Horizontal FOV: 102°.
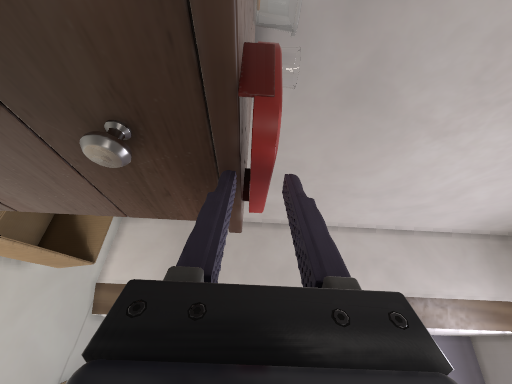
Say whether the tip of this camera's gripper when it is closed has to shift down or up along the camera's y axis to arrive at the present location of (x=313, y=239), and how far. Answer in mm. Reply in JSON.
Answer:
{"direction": "down", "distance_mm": 30}

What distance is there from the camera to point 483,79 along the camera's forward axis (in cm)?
54.1

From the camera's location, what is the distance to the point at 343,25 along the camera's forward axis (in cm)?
45.4

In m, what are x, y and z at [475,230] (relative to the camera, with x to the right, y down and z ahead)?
(1.421, 0.249, 1.355)

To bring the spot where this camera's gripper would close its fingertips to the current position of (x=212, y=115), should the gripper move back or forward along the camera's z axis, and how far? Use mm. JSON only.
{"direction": "back", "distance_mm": 23}

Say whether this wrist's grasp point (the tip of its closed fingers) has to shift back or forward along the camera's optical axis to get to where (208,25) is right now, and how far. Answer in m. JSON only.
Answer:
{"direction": "back", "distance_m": 0.067}

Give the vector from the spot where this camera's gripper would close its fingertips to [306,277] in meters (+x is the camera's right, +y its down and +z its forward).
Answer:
(0.018, 0.044, -0.082)

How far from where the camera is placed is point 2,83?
144mm

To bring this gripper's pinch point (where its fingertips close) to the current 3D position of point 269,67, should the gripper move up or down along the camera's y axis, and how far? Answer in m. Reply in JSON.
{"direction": "up", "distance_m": 0.071}

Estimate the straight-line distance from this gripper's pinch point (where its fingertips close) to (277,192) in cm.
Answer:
88.4

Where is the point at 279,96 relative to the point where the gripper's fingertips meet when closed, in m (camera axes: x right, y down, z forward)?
(0.011, -0.049, -0.043)

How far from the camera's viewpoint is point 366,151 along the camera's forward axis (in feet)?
2.55

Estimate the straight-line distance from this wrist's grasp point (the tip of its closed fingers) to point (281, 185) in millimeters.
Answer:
832

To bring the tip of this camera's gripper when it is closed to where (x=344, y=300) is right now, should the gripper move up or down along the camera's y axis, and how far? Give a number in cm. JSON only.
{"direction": "down", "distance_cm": 3.9}

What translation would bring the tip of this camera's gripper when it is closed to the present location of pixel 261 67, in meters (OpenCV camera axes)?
(0.001, -0.071, -0.035)

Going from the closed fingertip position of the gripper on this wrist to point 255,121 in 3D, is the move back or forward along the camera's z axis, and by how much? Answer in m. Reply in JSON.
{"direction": "back", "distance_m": 0.043}

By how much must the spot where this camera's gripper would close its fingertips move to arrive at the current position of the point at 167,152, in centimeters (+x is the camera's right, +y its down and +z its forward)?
(-8.6, -2.9, 2.9)

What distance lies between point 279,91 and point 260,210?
0.453ft
